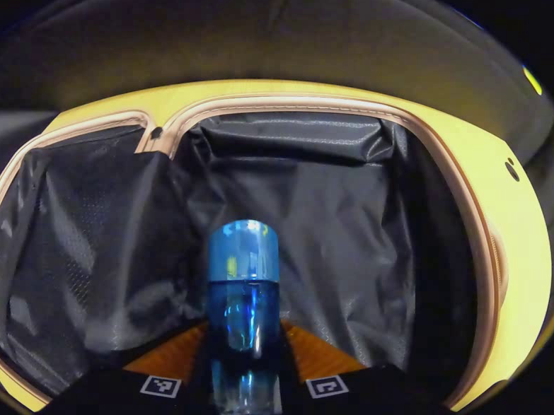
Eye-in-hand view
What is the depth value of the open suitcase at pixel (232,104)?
18.2cm
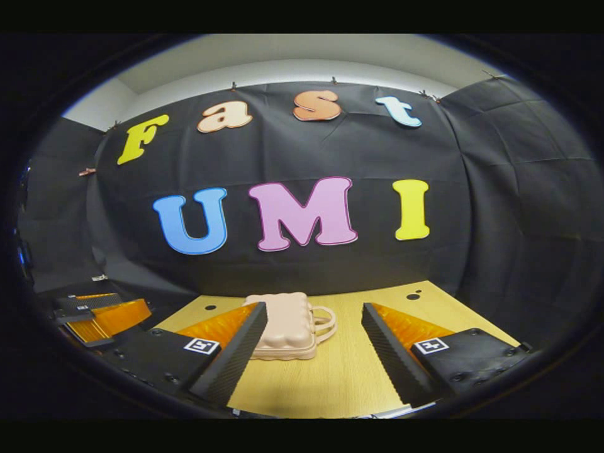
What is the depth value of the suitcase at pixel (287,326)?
37.9cm
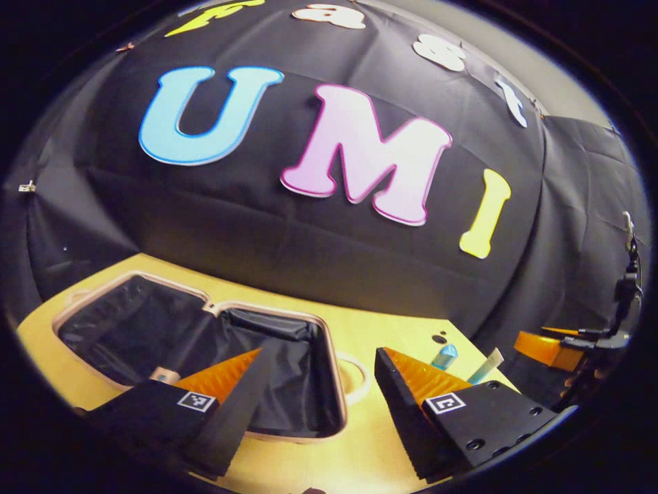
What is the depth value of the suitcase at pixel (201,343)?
29.6cm
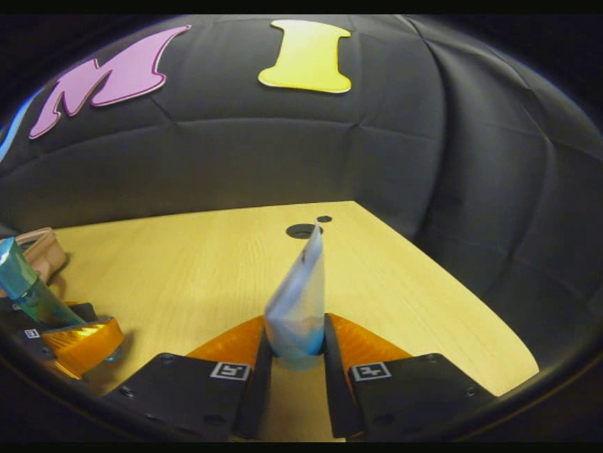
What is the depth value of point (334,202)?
51.5cm
